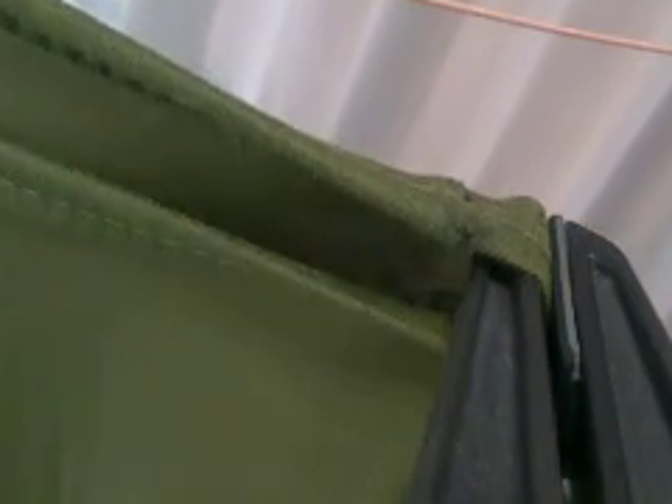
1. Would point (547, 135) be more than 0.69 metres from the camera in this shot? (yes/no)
yes
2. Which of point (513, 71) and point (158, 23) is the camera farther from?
point (158, 23)
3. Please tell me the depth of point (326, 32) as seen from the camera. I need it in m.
approximately 1.5 metres
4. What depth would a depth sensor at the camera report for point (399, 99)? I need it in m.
approximately 1.4 metres
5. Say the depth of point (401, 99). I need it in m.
approximately 1.4 metres
